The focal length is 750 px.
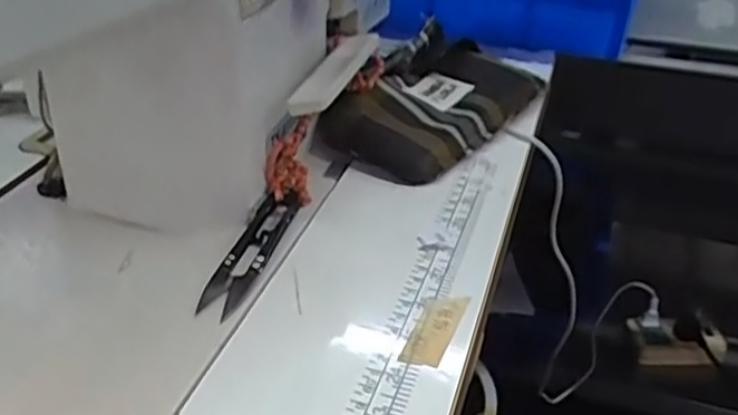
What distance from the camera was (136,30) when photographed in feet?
1.199

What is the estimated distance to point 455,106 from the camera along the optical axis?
51.1 cm

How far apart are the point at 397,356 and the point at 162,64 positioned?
18.5 cm

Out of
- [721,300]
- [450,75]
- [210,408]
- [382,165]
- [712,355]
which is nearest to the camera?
[210,408]

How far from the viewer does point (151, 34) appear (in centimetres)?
36.6

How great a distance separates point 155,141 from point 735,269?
1.111 meters

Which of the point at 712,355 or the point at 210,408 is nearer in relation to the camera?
the point at 210,408

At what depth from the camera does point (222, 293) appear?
0.368 m

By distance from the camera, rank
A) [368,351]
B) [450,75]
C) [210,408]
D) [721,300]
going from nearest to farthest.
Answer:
[210,408]
[368,351]
[450,75]
[721,300]

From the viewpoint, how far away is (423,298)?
1.206 feet

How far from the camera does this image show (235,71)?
0.378m

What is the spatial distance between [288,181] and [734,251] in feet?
3.371

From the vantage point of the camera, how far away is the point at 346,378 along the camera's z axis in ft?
1.067

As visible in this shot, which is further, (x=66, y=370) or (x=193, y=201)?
(x=193, y=201)

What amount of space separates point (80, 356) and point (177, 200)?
10.5 cm

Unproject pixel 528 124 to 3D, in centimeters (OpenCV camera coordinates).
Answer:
(11.3, -5.9, 52.7)

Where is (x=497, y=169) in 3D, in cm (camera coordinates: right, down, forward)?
(8.3, -2.5, 48.0)

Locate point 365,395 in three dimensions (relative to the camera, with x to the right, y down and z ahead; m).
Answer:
(-0.002, 0.079, 0.315)

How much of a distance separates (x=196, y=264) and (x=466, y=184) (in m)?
0.177

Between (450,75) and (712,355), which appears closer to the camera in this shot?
(450,75)

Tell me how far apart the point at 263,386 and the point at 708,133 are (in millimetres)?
673

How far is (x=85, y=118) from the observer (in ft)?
1.296

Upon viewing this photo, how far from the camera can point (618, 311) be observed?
107.8 cm
